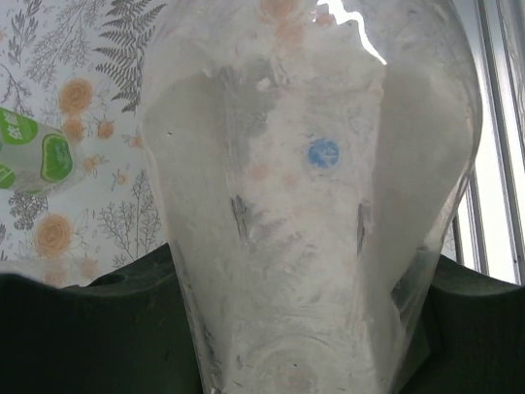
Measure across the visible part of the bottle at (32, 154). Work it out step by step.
Real size ≈ 6.9 cm
Edges: (32, 119), (32, 193)
Size in pixels = 193 - 119 = 74 px
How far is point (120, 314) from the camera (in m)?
0.050
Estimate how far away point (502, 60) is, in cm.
34.0
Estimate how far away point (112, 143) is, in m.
0.386
